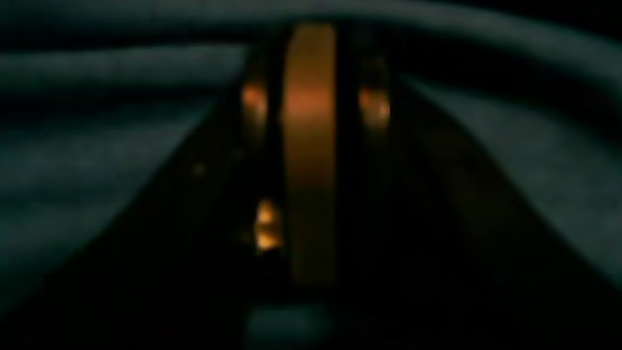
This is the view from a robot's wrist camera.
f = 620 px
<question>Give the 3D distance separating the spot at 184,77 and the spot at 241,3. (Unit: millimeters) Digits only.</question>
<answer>17</answer>
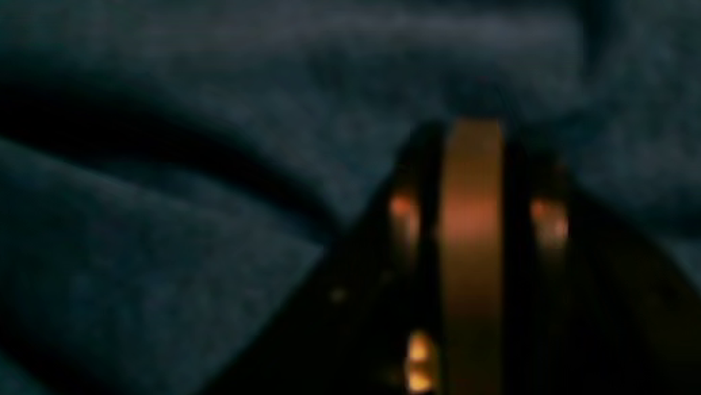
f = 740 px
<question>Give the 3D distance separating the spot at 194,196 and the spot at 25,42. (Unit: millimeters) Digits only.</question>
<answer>43</answer>
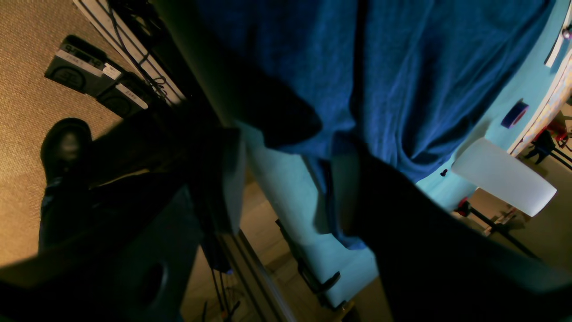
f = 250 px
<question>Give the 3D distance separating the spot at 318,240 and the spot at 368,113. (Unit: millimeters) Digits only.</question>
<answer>180</answer>
